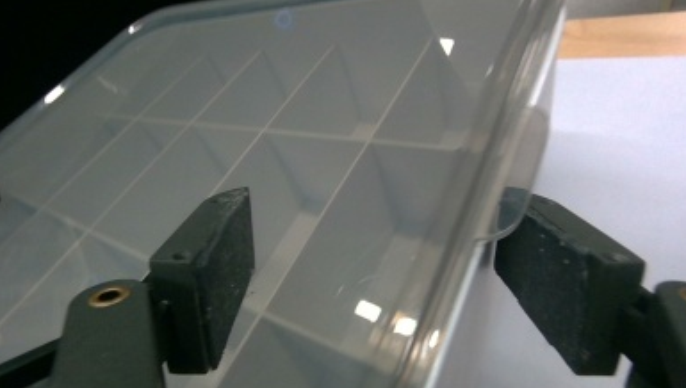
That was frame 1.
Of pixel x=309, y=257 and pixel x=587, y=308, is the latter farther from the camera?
No.
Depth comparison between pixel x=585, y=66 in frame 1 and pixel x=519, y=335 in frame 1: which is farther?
Pixel x=585, y=66 in frame 1.
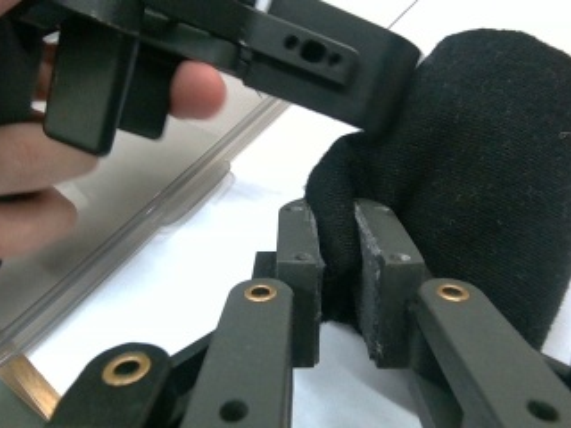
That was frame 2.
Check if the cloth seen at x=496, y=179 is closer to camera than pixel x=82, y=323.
Yes.
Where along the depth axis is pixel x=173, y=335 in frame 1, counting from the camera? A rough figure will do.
Roughly 7 cm.
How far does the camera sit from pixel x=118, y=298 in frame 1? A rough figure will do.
Roughly 7 cm.
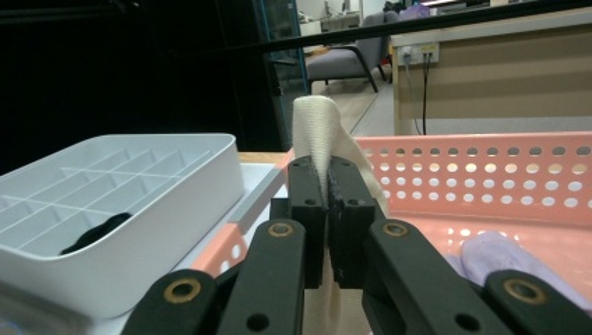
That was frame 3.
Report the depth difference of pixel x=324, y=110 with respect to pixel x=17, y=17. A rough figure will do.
Roughly -86 cm.
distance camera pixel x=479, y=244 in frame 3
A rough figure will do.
Roughly 24 cm.
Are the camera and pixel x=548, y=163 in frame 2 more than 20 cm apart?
No.
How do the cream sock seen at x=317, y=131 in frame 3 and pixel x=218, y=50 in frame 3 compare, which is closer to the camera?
The cream sock seen at x=317, y=131 in frame 3.
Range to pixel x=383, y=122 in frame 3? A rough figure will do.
Roughly 244 cm.
